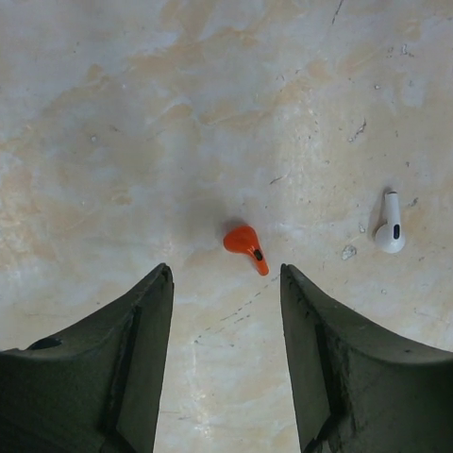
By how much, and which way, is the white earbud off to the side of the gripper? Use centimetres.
Roughly 8.3 centimeters to the right for the white earbud.
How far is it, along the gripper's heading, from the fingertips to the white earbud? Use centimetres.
Looks like 4.1 centimeters.
